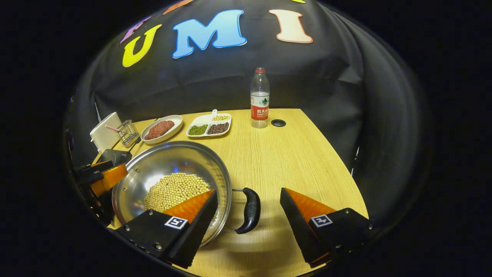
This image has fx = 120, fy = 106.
(1) I'm about to grab the plastic bottle at <260, 85>. How wide is it?
Solution: 2.3 in
